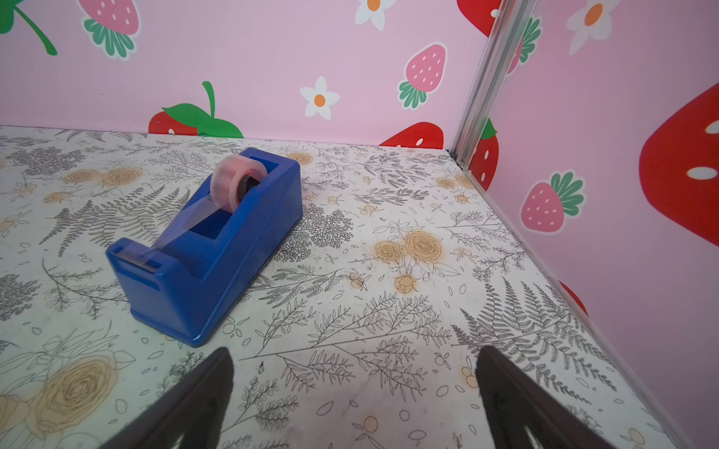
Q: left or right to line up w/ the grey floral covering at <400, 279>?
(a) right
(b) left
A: (a)
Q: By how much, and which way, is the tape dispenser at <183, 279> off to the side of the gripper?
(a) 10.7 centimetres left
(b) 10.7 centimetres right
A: (a)
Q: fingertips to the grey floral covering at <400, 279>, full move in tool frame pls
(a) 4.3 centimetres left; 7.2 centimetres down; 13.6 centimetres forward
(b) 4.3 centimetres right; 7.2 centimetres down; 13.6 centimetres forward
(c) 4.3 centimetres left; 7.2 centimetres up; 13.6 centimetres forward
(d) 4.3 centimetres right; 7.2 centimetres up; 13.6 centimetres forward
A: (b)
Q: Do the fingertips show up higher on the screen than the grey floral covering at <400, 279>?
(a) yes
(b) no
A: (b)
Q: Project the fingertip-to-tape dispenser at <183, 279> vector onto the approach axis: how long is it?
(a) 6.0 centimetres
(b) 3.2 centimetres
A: (a)
